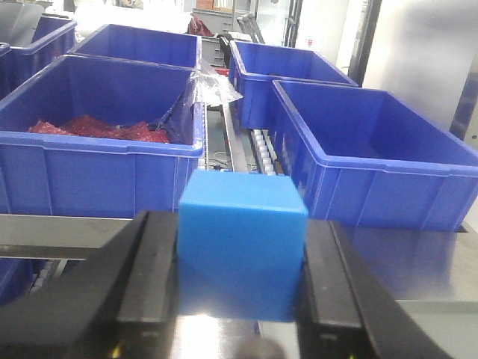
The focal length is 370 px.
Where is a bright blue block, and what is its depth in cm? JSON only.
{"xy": [240, 247], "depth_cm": 9.6}
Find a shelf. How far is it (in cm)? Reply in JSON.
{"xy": [52, 233], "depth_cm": 61.4}
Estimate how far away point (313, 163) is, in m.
0.67
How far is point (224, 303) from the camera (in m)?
0.11
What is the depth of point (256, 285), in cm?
10.2
